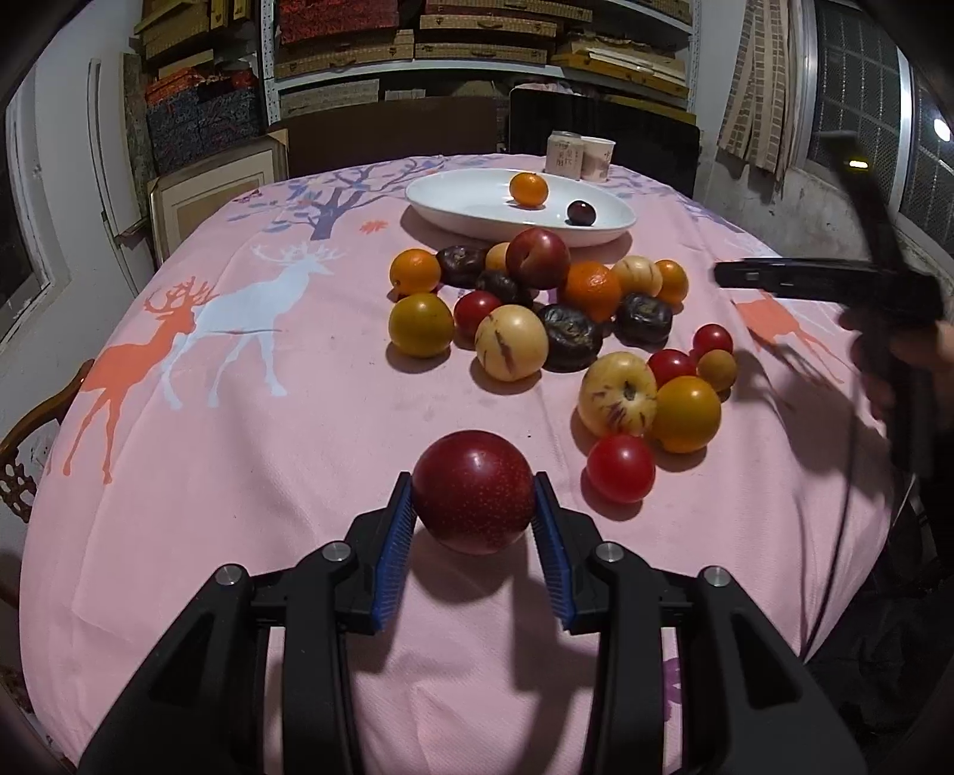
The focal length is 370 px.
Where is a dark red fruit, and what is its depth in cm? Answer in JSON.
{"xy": [471, 483], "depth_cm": 9.6}
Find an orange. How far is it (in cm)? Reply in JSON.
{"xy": [591, 289], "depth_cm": 21.9}
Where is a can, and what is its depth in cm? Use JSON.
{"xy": [564, 146], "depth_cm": 51.0}
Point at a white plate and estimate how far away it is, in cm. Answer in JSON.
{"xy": [468, 202], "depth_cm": 40.1}
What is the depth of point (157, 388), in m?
0.183
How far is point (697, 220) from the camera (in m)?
0.452
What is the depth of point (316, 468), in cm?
15.1
